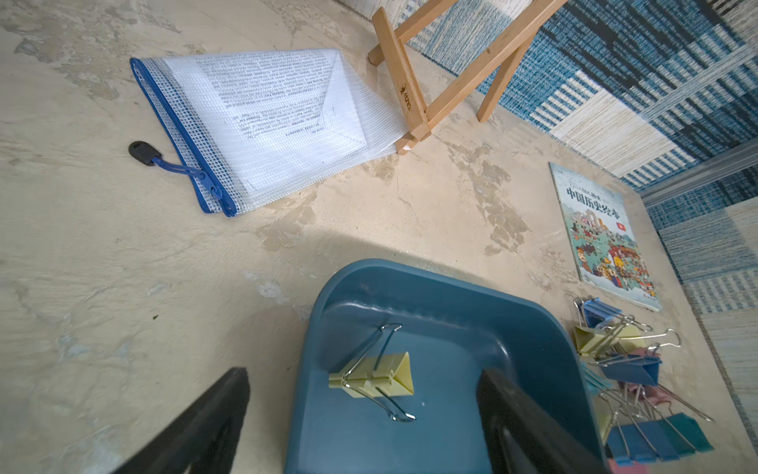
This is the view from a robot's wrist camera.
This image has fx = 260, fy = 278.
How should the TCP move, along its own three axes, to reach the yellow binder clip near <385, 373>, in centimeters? Move the gripper 1.2 centimeters to the right, 6.5 centimeters down and 5.0 centimeters forward.
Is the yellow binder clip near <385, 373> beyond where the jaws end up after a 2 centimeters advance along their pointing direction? Yes.
